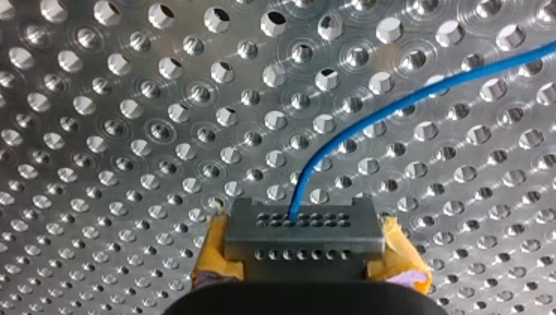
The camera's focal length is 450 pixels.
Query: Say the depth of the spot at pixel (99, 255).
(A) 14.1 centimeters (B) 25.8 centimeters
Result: B
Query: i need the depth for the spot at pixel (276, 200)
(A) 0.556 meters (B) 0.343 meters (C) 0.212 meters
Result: C
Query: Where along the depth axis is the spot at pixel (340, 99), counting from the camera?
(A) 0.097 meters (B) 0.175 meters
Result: B
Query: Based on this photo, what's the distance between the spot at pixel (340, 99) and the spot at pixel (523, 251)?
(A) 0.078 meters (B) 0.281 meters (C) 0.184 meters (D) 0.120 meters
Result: D
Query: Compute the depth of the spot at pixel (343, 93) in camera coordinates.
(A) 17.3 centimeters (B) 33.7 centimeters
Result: A
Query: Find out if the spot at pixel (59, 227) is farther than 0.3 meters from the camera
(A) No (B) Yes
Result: A
